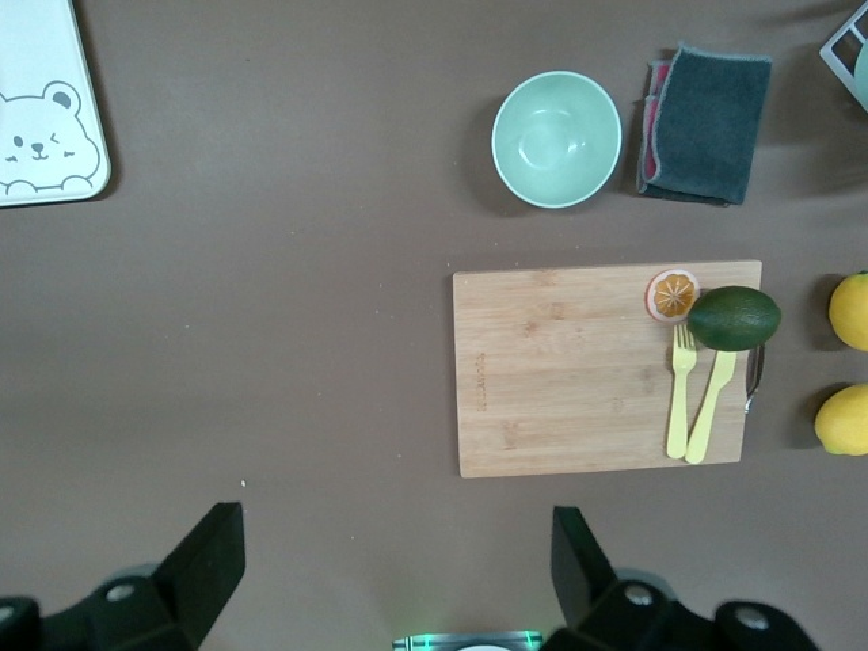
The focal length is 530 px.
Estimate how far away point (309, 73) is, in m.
0.515
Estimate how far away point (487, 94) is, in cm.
52.1
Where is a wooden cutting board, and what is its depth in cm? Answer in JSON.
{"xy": [564, 372], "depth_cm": 57.8}
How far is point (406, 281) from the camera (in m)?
0.565
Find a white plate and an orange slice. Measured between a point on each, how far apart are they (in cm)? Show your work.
White plate: pixel (52, 143), depth ~ 52.4 cm
Orange slice: pixel (673, 290), depth ~ 55.3 cm
Difference in the image plane ~ 65.5 cm
Depth difference = 55.3 - 52.4 = 2.9 cm
Total distance = sqrt(difference in the image plane**2 + depth difference**2) = sqrt(65.5**2 + 2.9**2) = 65.6 cm
